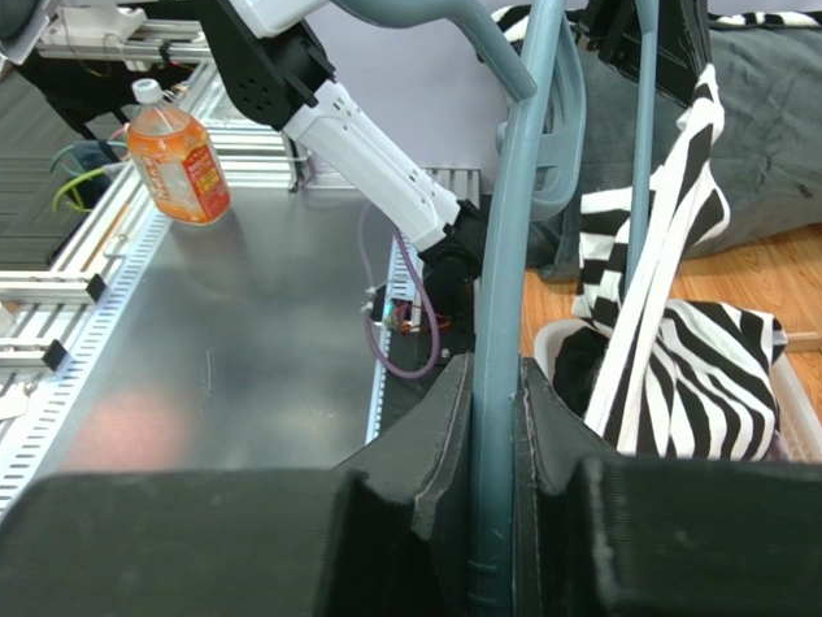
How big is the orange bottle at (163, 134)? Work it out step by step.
True size ~ 20.3 cm
Endpoints: (136, 82), (210, 222)
Size in the image = sqrt((210 - 136)**2 + (222 - 82)**2) = 158 px
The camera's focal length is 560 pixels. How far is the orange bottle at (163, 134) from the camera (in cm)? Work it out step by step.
Distance from the camera = focal length * true size / size in the image = 560 * 20.3 / 158 = 71.9 cm
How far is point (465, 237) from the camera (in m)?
0.629
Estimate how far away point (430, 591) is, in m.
0.067
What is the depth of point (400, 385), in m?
0.662
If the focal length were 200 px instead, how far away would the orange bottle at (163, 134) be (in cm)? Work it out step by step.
Distance from the camera = focal length * true size / size in the image = 200 * 20.3 / 158 = 25.7 cm
